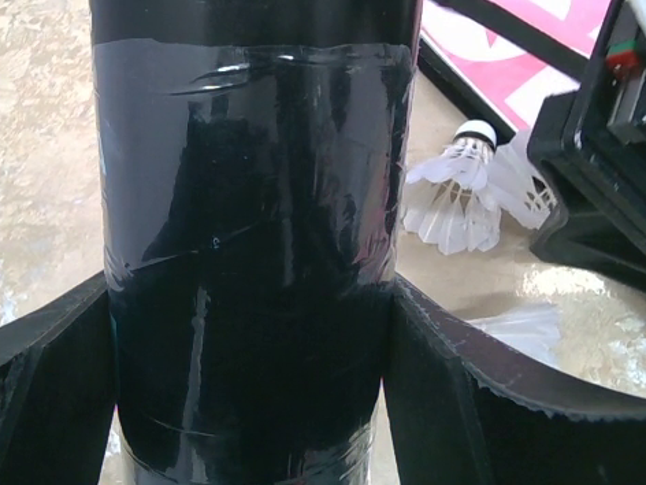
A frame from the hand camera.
Distance from the end of the fingers to the upright black tube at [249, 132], please. approx. 0.071 m
